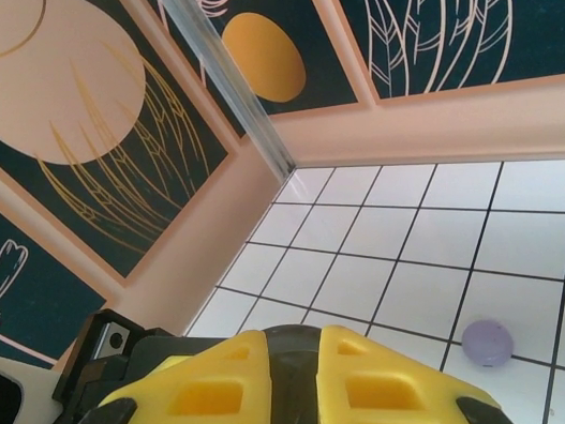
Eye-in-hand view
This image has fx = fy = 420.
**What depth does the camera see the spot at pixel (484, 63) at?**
Roughly 0.562m.

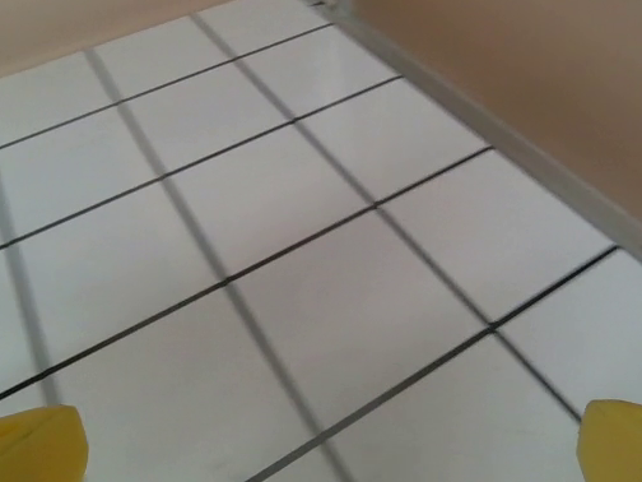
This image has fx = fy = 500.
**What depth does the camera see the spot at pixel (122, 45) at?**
Roughly 0.443m.

